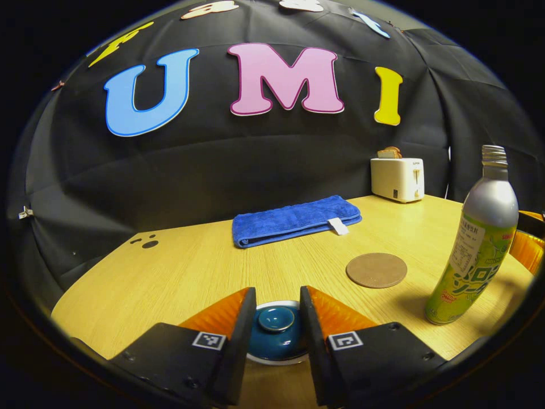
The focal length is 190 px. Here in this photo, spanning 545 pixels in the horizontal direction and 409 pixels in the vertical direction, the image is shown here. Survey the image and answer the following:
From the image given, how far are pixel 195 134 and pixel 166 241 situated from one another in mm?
360

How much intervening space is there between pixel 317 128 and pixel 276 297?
1.788ft

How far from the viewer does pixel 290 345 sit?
82mm

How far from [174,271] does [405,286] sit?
1.281 feet

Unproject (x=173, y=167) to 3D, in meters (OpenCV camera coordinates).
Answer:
(-0.294, -0.124, 0.473)

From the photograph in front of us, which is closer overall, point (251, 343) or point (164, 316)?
point (251, 343)

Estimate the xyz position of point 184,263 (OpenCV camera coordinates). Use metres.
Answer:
(-0.185, 0.138, 0.331)

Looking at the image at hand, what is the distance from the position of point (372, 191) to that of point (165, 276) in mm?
781

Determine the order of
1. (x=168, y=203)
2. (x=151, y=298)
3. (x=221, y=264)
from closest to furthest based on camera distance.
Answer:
(x=151, y=298)
(x=221, y=264)
(x=168, y=203)

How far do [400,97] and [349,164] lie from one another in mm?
447

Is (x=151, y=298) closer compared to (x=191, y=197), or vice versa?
(x=151, y=298)

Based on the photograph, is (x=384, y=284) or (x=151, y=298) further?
(x=151, y=298)

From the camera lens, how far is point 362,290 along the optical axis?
18.9 cm

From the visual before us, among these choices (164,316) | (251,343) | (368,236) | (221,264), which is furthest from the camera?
(368,236)

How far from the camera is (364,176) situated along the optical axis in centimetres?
65.7

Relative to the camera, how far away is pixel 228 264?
0.321 meters

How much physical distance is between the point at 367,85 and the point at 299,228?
645 mm

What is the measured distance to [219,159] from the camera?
503 millimetres

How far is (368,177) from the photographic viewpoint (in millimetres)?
665

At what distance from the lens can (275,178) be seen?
1.886 ft

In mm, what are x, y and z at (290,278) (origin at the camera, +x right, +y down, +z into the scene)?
(27, 127, 256)

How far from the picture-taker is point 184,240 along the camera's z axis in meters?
0.460

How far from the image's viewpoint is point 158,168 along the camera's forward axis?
0.459 metres
